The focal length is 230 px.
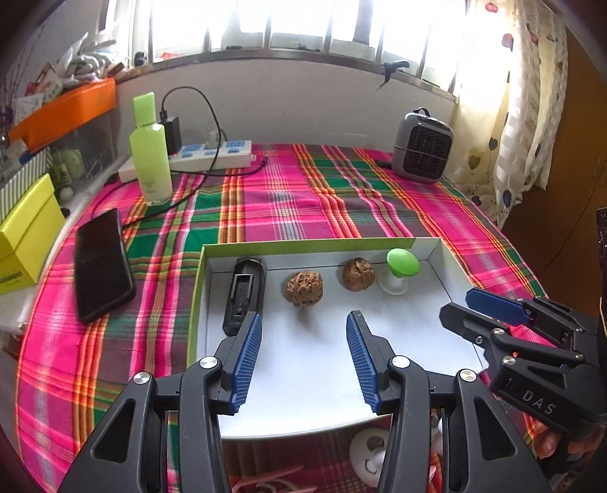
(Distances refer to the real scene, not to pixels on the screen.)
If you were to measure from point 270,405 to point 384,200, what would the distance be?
1.019ft

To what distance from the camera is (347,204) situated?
0.996ft

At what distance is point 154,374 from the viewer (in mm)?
135

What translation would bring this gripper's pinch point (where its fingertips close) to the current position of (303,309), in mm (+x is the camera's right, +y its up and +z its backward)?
(0, -8, -60)

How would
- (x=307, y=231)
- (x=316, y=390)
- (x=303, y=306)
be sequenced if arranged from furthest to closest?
1. (x=307, y=231)
2. (x=303, y=306)
3. (x=316, y=390)

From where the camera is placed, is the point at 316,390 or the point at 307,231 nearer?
the point at 316,390

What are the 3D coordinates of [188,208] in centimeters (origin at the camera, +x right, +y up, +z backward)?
(-15.0, 6.5, -27.3)

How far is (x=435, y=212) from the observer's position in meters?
0.34

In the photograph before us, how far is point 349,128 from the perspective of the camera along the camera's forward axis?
0.54m

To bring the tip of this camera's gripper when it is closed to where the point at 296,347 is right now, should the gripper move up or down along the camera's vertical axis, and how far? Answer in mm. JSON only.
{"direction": "down", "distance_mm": 33}

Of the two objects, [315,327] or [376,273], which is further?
[376,273]

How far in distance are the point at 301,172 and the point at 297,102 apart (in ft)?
0.83

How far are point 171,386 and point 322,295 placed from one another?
0.14 m

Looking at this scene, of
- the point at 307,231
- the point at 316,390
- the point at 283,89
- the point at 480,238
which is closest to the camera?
the point at 316,390

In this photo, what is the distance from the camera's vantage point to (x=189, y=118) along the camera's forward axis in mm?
433

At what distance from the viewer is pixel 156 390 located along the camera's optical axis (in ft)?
0.20

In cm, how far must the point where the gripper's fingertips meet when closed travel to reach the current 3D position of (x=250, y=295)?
5.4

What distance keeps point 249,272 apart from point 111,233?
0.632ft

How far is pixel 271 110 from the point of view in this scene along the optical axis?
1.550 feet

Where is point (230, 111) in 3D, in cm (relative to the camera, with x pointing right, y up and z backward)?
(-17.1, 34.3, -45.1)

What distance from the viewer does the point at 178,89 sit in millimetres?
375

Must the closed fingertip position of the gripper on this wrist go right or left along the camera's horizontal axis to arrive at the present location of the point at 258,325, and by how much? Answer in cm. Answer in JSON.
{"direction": "left", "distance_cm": 2.3}

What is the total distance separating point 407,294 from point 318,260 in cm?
9.4

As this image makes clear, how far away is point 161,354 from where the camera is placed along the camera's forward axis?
14.6 centimetres

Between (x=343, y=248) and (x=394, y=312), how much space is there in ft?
0.25

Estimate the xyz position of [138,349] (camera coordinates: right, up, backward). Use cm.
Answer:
(-13.4, -7.4, -14.4)

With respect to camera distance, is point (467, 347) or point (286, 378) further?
point (467, 347)
